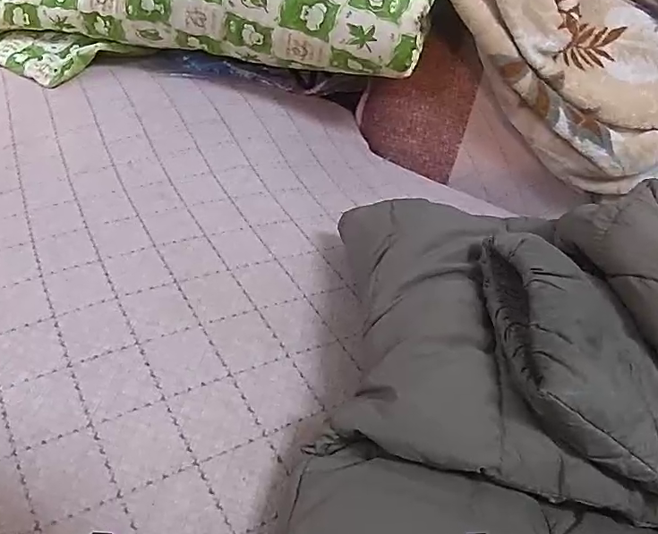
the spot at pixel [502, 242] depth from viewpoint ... 269 mm
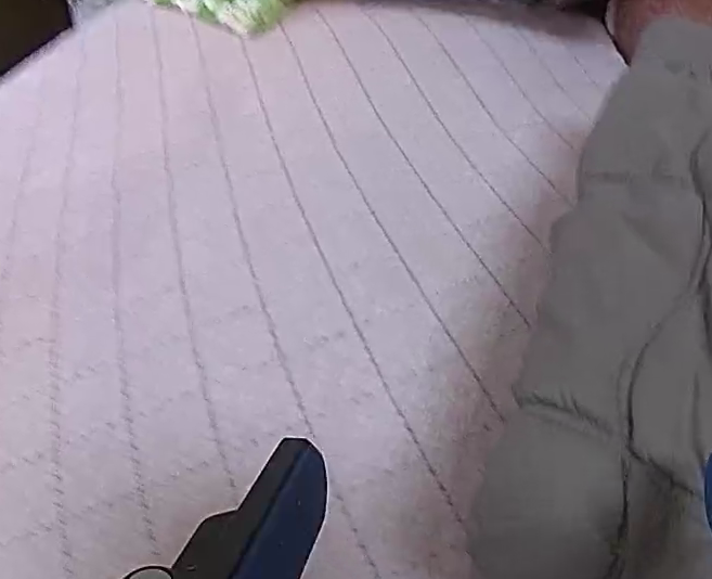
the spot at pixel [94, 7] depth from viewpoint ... 817 mm
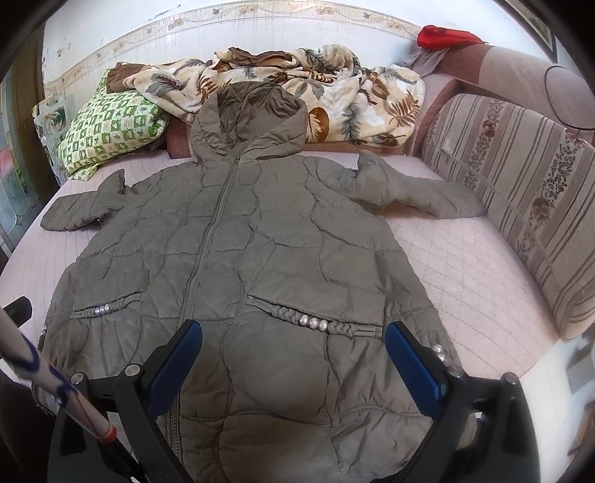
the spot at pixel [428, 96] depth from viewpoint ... 543 mm
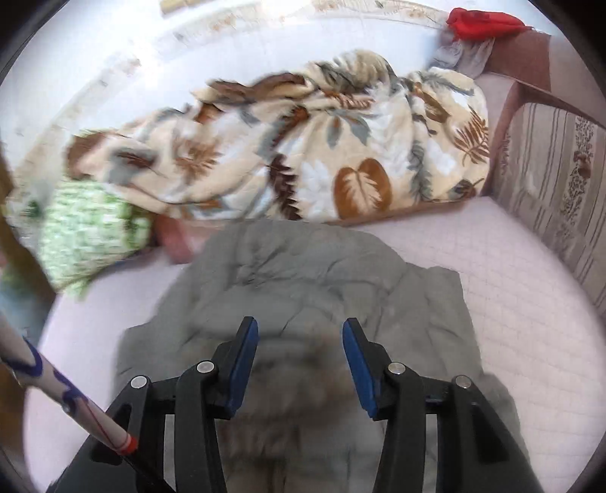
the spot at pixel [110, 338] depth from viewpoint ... 340 mm
